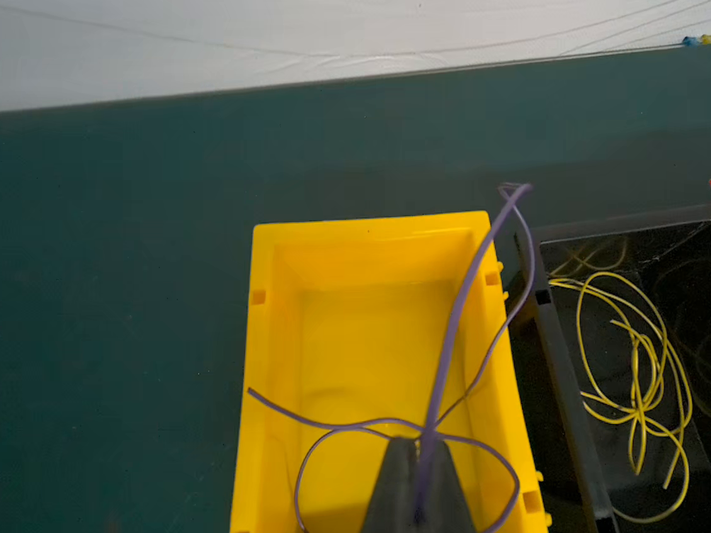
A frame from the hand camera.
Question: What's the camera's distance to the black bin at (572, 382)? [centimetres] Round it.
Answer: 18 centimetres.

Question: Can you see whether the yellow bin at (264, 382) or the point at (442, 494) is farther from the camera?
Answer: The yellow bin at (264, 382).

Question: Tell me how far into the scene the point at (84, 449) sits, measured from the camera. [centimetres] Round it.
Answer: 27 centimetres.

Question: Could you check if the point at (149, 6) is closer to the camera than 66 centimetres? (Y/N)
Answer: Y.

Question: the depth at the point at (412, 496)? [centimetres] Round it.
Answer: 8 centimetres.

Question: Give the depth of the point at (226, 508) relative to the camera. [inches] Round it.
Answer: 10 inches.

